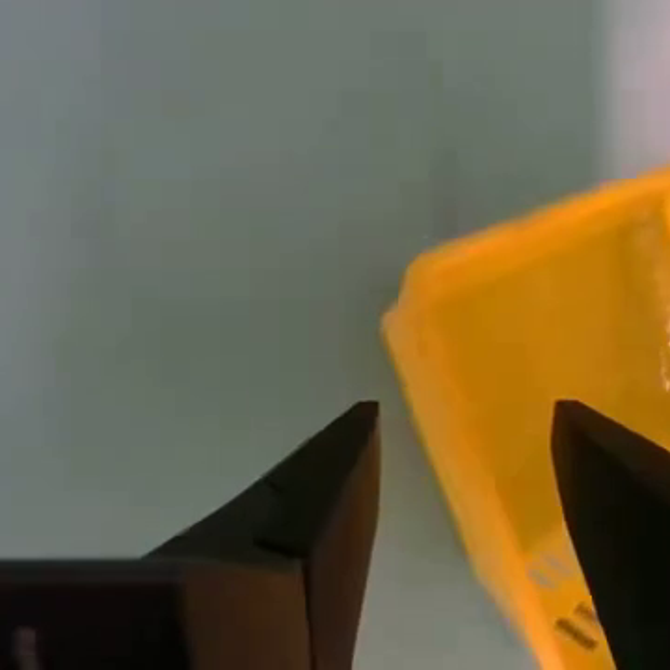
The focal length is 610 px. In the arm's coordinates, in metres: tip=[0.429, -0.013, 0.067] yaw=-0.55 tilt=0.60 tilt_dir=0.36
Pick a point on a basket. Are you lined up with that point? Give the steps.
Basket: pixel (657, 304)
Going straight down, the gripper lands at: (364, 422)
Error right in the image ≈ 0.115 m
Error up in the image ≈ 0.042 m
Image right, in the arm's axes = (cos(yaw), sin(yaw)) = (cos(-0.55), sin(-0.55)) = (0.853, -0.523)
Image up, in the arm's axes = (-sin(yaw), cos(yaw)) = (0.523, 0.853)
Move = error right × image right + error up × image up = 0.115 × (0.853, -0.523) + 0.042 × (0.523, 0.853) = (0.120, -0.024) m
New position = tip + move = (0.429, -0.013) + (0.120, -0.024) = (0.549, -0.037) m
Length of the move = √(0.120² + (-0.024)²) = 0.122 m
Lined up (within 0.02 m)? 0.122 ≥ 0.02, so no
